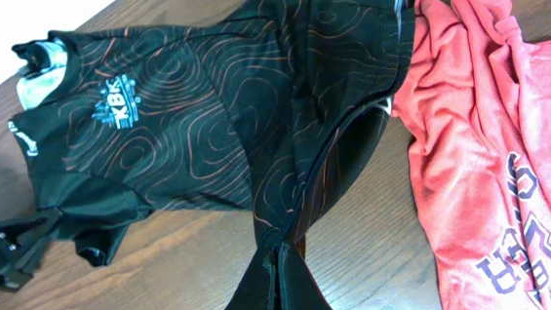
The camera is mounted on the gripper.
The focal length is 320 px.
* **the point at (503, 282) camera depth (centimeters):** 32
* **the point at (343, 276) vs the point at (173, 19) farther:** point at (173, 19)
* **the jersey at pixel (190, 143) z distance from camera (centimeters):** 40
